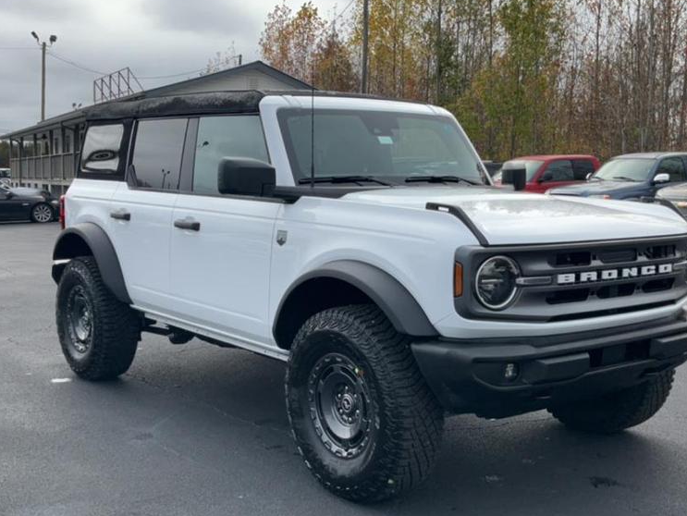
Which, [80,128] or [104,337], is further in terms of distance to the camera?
[80,128]

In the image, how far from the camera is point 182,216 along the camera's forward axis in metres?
5.37

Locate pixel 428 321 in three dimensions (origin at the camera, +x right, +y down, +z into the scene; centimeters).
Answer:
(36, 27, 376)

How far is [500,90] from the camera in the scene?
29.6 metres

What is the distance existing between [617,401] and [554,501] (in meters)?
0.98

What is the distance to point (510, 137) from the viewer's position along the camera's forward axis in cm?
3033

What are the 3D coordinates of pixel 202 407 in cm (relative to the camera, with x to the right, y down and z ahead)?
(-93, 99, 580)

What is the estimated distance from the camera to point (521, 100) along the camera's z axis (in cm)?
2983

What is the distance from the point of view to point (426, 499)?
4.17m

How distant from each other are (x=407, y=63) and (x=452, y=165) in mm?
29141

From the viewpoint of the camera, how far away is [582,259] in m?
3.88

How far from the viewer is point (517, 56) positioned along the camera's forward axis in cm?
3016

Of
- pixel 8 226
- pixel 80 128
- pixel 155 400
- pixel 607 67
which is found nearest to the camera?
pixel 155 400

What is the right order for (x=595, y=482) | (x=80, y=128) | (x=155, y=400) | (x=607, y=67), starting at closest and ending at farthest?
(x=595, y=482) < (x=155, y=400) < (x=607, y=67) < (x=80, y=128)

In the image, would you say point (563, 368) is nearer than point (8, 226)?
Yes

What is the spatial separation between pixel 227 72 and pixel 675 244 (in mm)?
27174

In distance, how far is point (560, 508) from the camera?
408 centimetres

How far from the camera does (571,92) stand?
34.8 meters

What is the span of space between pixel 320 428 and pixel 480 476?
0.89 m

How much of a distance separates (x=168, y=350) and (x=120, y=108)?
2.28 m

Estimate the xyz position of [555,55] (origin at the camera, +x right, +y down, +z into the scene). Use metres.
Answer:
(7.74, -7.38, 32.26)

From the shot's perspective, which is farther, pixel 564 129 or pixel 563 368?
pixel 564 129

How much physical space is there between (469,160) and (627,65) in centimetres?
2884
